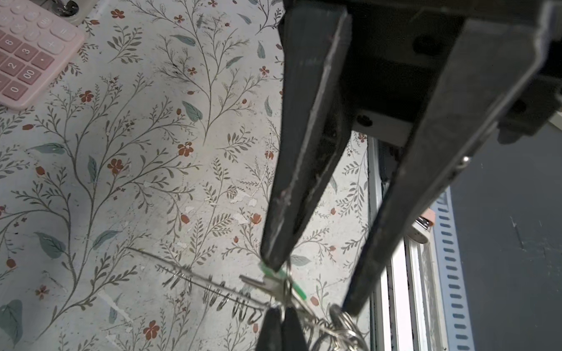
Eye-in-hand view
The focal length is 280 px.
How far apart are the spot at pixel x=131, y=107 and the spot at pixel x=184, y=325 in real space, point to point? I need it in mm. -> 238
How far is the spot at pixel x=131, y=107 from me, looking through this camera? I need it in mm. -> 337
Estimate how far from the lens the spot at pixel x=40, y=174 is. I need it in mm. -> 287
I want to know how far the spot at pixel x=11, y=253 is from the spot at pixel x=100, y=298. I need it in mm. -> 89
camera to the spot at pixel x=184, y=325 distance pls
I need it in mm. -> 281
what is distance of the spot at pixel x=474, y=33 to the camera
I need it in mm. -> 74
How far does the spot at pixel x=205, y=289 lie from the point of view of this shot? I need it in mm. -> 296
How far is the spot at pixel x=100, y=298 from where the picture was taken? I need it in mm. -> 268
